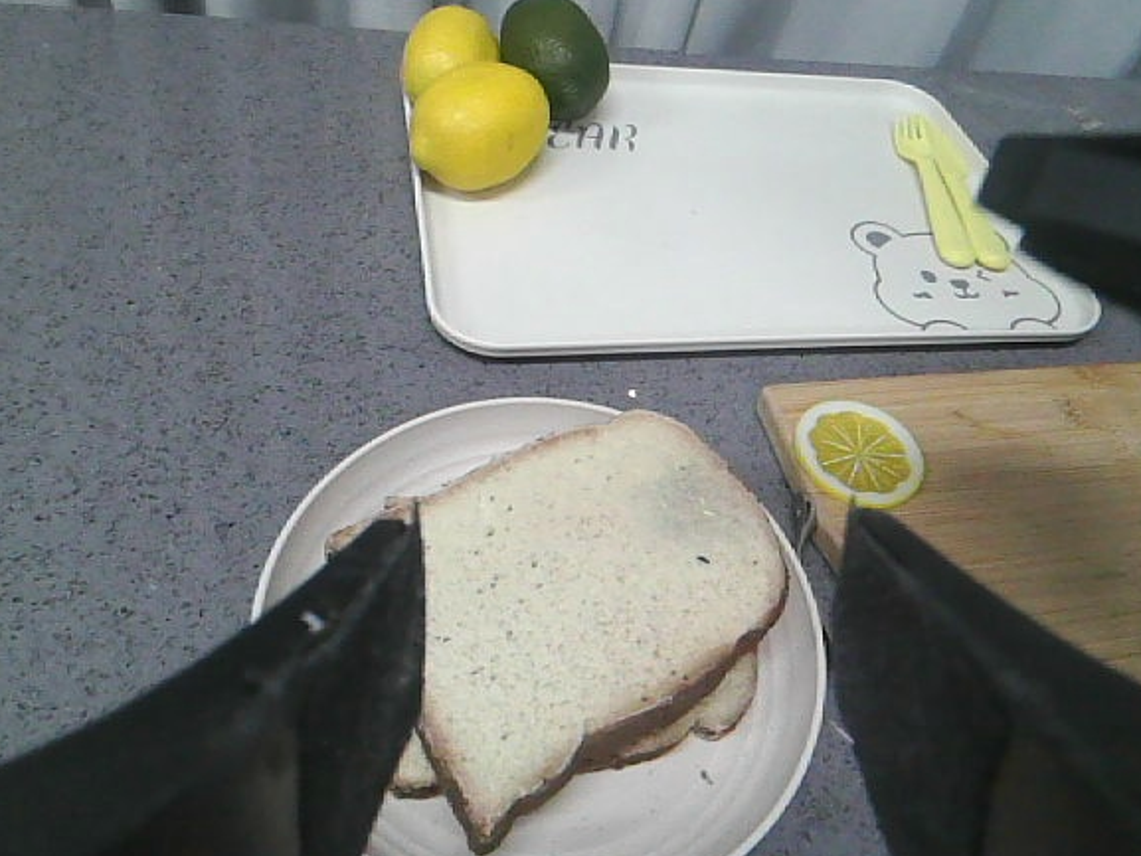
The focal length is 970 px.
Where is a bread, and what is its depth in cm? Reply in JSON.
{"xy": [606, 572], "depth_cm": 32.6}
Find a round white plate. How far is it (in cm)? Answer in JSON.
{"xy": [701, 803], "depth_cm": 32.5}
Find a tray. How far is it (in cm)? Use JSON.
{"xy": [728, 210], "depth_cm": 57.0}
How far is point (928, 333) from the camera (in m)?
0.513
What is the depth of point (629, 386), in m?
0.458
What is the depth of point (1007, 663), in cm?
8.0
